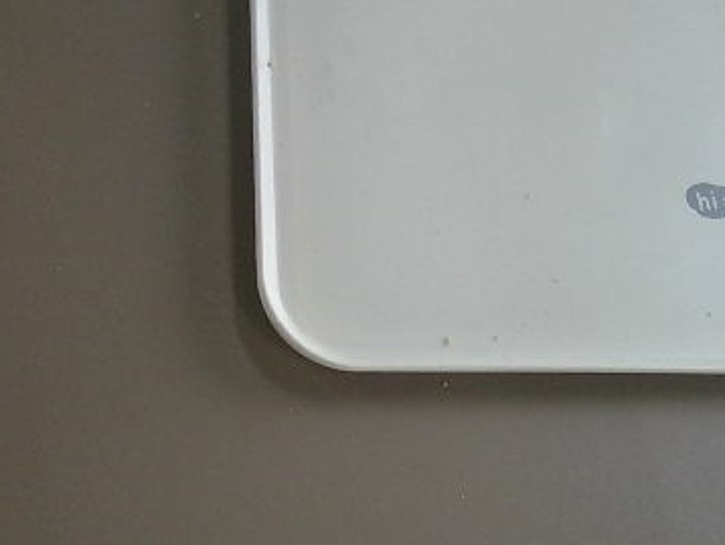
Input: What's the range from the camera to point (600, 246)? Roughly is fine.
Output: 15 inches
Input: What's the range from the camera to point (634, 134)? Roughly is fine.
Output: 16 inches
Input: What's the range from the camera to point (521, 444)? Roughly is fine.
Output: 14 inches
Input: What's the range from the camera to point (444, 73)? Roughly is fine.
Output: 15 inches
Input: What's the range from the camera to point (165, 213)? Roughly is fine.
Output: 13 inches
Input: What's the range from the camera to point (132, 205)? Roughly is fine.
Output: 13 inches
